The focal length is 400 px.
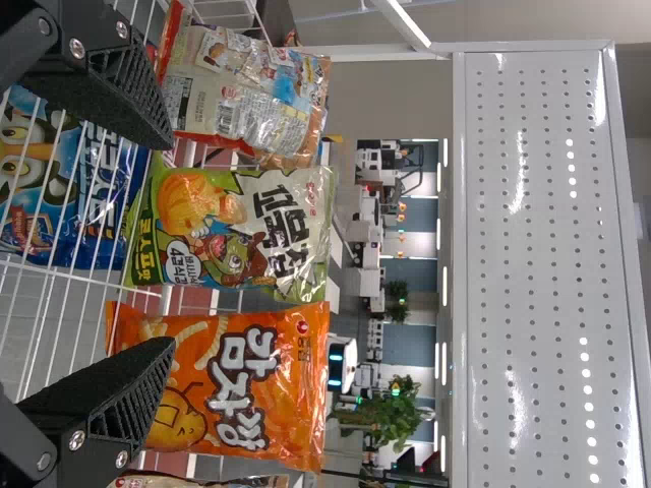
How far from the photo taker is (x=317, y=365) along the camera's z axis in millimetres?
406

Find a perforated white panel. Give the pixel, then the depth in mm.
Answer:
[548,263], 428 mm

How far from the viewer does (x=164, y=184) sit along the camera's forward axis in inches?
16.52

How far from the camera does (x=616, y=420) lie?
38.1 centimetres

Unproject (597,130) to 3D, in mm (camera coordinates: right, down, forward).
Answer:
(309, -129, 459)

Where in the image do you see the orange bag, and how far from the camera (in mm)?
[239, 391], 385 mm

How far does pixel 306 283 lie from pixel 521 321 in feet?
0.76

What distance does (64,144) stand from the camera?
43.4 centimetres

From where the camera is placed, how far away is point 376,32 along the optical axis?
6.094ft

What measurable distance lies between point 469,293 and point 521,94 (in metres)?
0.25

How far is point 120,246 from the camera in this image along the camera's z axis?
0.46 metres

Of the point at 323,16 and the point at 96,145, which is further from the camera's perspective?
the point at 323,16

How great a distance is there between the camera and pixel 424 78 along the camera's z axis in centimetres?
199.0

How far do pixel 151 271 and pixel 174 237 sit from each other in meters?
0.04

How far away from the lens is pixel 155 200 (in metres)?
0.42

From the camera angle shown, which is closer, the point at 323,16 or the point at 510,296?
the point at 510,296

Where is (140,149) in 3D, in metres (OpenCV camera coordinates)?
(-0.217, -0.106, 0.457)

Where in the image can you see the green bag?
(239, 228)

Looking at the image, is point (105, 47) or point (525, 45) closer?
point (105, 47)

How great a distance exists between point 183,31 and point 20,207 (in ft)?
0.86
